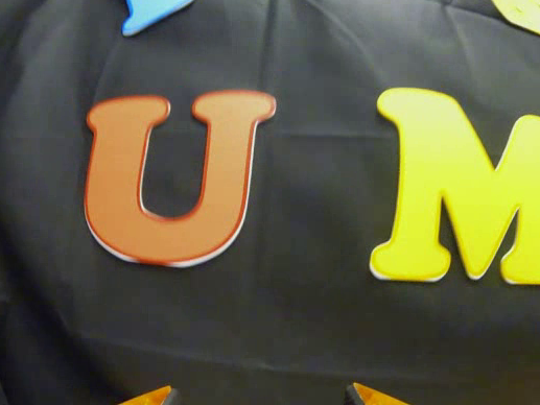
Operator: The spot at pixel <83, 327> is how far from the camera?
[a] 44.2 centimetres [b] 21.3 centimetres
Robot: [a] 44.2 centimetres
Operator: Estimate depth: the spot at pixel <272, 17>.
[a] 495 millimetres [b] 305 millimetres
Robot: [a] 495 millimetres
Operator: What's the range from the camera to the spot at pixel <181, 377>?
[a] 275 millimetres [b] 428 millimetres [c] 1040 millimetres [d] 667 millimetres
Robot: [b] 428 millimetres
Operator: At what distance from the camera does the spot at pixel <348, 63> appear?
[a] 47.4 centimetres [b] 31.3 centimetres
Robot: [a] 47.4 centimetres
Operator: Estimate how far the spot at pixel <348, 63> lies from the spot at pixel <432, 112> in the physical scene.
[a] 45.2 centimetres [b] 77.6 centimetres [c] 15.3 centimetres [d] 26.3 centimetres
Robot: [c] 15.3 centimetres
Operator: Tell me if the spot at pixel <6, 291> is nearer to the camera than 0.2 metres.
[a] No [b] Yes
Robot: [a] No
